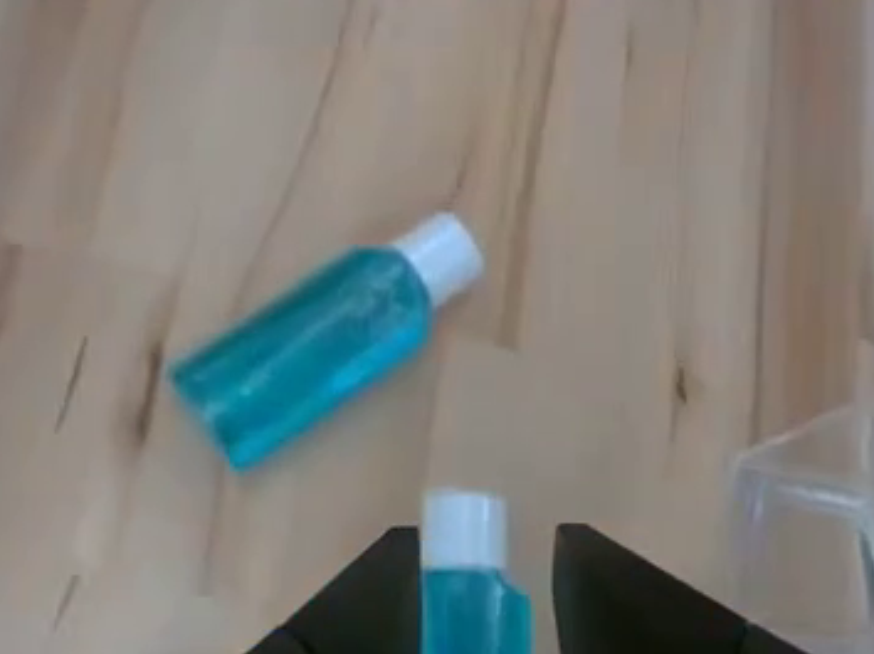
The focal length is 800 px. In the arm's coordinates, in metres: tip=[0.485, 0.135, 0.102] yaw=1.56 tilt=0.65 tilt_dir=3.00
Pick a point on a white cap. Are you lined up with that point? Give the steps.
White cap: at (443, 250)
Where the gripper would land if lowered straight down: (420, 611)
Gap right in the image: about 0.004 m
Gap up in the image: about 0.096 m
Image right, in the arm's axes = (cos(yaw), sin(yaw)) = (cos(1.56), sin(1.56)) = (0.011, 1.000)
Image up, in the arm's axes = (-sin(yaw), cos(yaw)) = (-1.000, 0.011)
Move = gap right * image right + gap up * image up = 0.004 * (0.011, 1.000) + 0.096 * (-1.000, 0.011) = (-0.096, 0.005) m
New position = tip + move = (0.485, 0.135) + (-0.096, 0.005) = (0.389, 0.140) m
Distance to move = sqrt((-0.096)^2 + 0.005^2) = 0.096 m
Lined up (within 0.02 m)? 0.096 >= 0.02, so no
